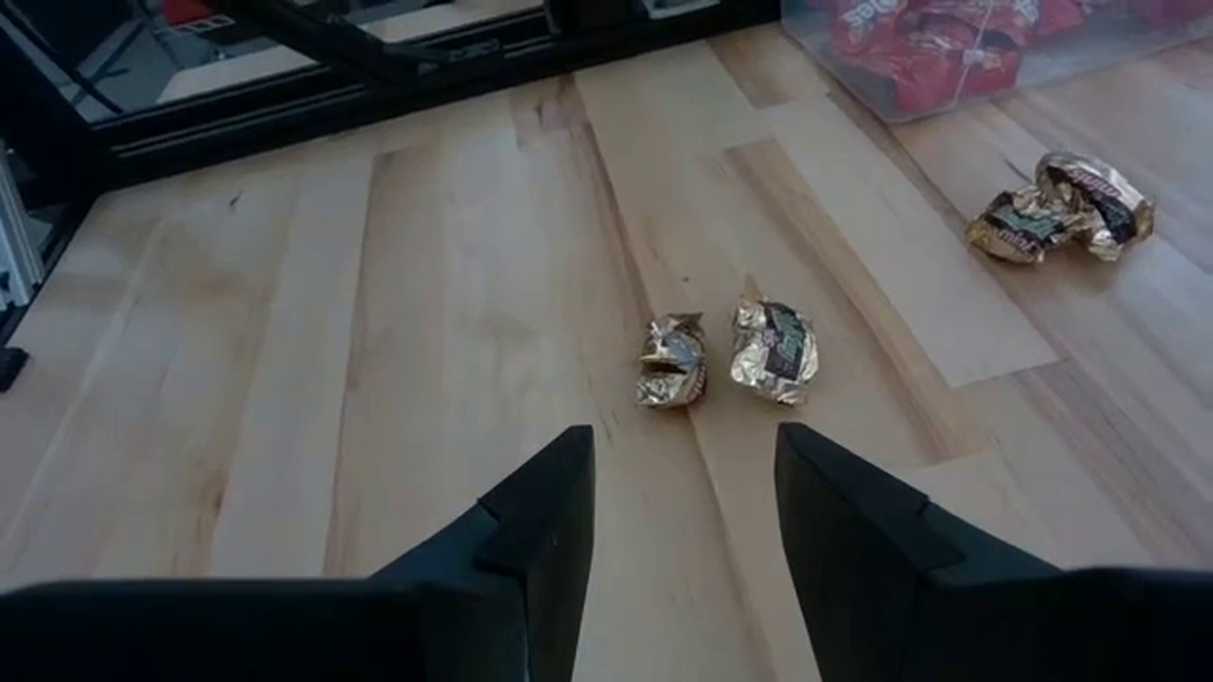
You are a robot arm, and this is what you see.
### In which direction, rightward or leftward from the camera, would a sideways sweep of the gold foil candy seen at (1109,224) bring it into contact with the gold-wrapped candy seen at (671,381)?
Leftward.

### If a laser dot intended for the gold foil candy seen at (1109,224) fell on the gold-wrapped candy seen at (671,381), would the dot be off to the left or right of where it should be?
Left.

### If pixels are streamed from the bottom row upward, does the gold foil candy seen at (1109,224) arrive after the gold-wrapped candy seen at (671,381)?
Yes.

